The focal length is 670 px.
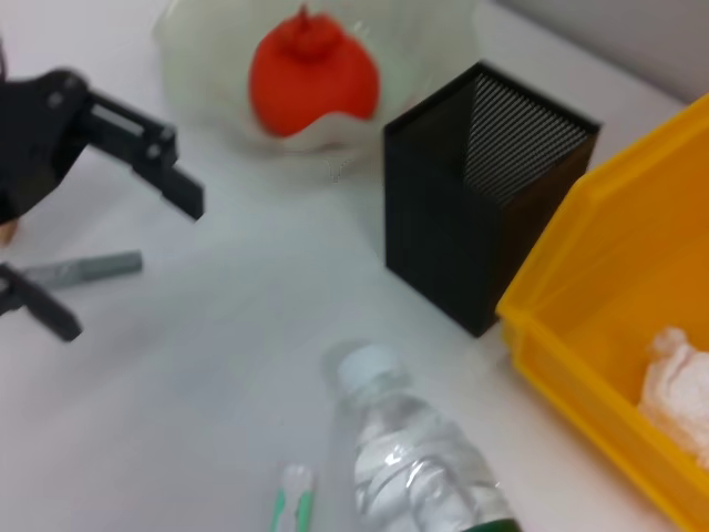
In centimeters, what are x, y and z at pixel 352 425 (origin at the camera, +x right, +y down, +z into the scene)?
(-0.5, 8.0, 34.0)

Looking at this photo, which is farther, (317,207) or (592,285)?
(317,207)

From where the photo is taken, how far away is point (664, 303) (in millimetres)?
377

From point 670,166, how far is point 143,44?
414 millimetres

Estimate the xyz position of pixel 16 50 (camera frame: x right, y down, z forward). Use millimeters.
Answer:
(-276, -173, 540)

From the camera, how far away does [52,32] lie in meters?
0.553

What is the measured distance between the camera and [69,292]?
0.395 m

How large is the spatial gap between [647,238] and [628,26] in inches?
8.43

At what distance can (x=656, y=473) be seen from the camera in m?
0.278

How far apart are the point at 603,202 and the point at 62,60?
1.445 feet

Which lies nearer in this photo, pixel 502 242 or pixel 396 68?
pixel 502 242

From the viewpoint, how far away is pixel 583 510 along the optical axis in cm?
31.2

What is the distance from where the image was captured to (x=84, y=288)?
396mm

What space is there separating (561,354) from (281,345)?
15.1 centimetres

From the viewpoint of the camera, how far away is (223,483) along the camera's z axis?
324 millimetres

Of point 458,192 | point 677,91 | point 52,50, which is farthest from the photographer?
point 52,50

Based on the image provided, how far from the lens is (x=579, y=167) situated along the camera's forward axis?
0.314 meters

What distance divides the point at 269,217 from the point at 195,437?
147 millimetres

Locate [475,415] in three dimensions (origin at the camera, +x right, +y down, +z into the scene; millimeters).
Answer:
(58, 75, 341)

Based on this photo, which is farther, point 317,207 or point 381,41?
point 381,41

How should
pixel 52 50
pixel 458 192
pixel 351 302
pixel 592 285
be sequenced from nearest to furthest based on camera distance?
pixel 458 192
pixel 592 285
pixel 351 302
pixel 52 50

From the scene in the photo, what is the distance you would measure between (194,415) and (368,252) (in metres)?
0.137

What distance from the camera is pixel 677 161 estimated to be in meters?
0.299
